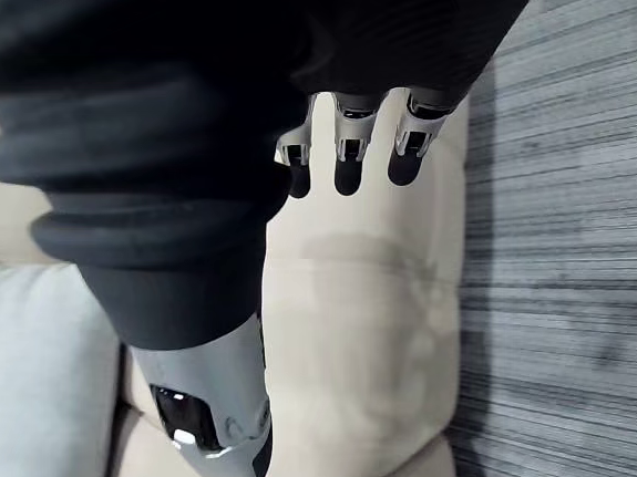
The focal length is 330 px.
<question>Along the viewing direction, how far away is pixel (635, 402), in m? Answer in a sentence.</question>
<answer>In this image, the depth of pixel (635, 402) is roughly 0.419 m.</answer>
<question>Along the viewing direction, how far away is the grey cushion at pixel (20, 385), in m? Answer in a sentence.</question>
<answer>In this image, the depth of the grey cushion at pixel (20, 385) is roughly 0.371 m.</answer>
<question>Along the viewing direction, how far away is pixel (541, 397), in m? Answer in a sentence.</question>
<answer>In this image, the depth of pixel (541, 397) is roughly 0.471 m.</answer>
